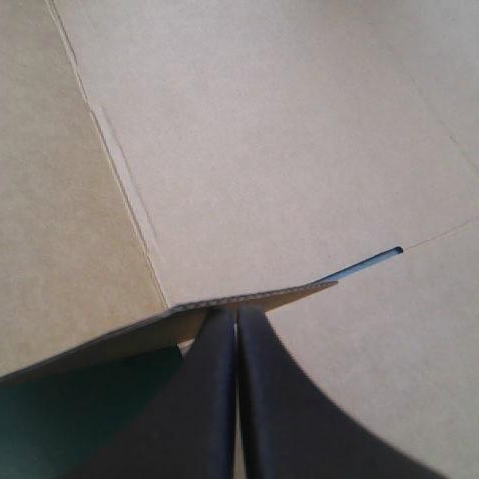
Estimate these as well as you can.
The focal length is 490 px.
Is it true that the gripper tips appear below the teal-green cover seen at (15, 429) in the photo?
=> No
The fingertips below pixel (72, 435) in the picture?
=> No
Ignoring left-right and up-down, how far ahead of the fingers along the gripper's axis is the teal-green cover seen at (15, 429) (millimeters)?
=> Around 62 millimeters
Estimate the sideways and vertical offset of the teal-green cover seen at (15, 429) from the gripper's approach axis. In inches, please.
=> Left 3.5 inches, down 3.4 inches
